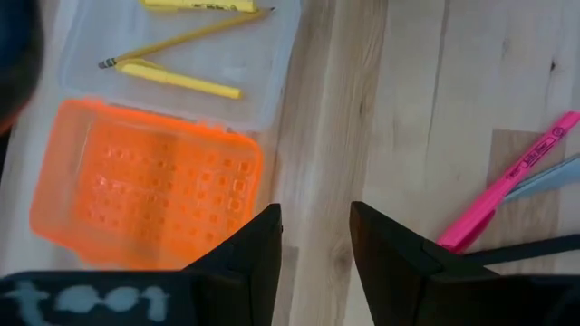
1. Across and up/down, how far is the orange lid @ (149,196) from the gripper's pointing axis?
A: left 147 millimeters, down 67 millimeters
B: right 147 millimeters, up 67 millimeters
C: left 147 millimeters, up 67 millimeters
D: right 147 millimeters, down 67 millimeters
A: left 147 millimeters, down 67 millimeters
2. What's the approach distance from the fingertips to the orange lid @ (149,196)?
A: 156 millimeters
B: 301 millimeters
A: 156 millimeters
